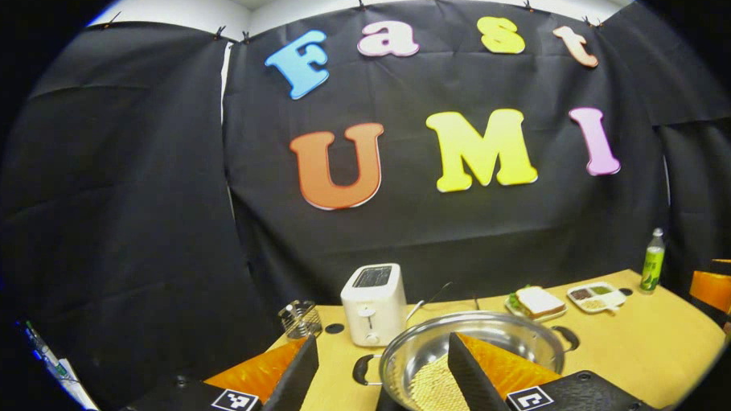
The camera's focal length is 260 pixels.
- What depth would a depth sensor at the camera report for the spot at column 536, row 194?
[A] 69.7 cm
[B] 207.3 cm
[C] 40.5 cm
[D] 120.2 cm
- [A] 69.7 cm
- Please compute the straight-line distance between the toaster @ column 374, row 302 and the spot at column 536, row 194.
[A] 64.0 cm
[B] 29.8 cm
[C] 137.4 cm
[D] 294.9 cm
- [A] 64.0 cm
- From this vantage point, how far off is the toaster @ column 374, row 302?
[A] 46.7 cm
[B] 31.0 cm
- [A] 46.7 cm
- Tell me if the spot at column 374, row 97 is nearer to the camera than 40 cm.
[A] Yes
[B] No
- [B] No
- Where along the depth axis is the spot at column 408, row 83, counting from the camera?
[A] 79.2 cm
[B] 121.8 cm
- [A] 79.2 cm
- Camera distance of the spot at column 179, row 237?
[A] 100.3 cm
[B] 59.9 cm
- [B] 59.9 cm
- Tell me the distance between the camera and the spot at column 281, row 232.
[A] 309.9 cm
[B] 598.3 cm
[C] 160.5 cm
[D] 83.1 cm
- [D] 83.1 cm
